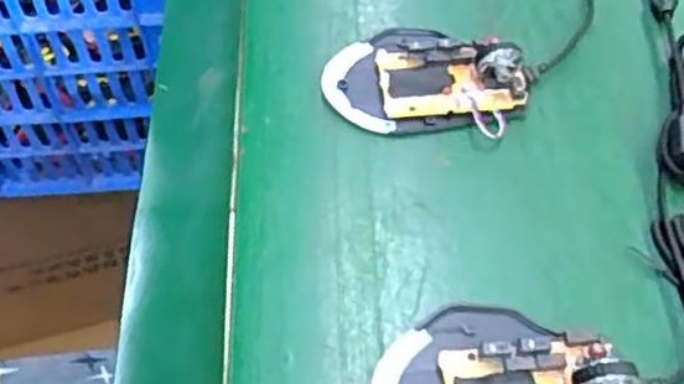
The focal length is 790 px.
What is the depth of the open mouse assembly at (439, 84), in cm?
44.7
